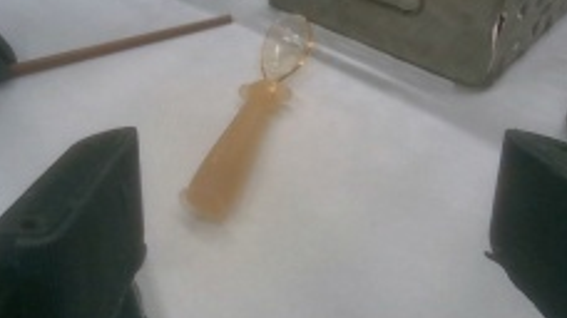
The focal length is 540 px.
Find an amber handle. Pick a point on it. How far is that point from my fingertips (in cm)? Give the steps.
Where the fingertips would meet: at (310, 156), depth ~ 11.2 cm
Amber handle: at (220, 180), depth ~ 22.6 cm
Forward = object depth - fingertip depth = 22.6 - 11.2 = 11.4 cm
Right of the fingertips ~ -2.9 cm
Down from the fingertips ~ 1.7 cm
Total distance = sqrt(forward**2 + right**2 + down**2) = sqrt(11.4**2 + (-2.9)**2 + 1.7**2) = 11.9 cm
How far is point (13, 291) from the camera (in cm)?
6.6
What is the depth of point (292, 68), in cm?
29.0
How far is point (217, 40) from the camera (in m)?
0.320
